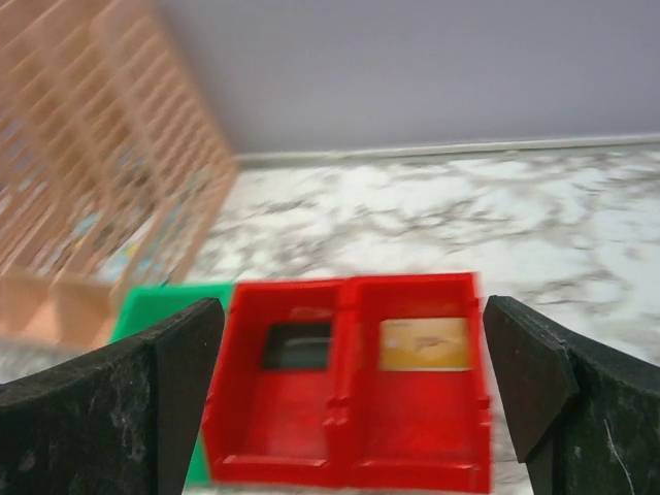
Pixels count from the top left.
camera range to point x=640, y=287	43.0 centimetres
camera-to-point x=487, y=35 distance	49.0 centimetres
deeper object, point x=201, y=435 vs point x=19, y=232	point x=19, y=232
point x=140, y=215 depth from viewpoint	62.8 centimetres
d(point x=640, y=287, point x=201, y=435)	44.8 centimetres
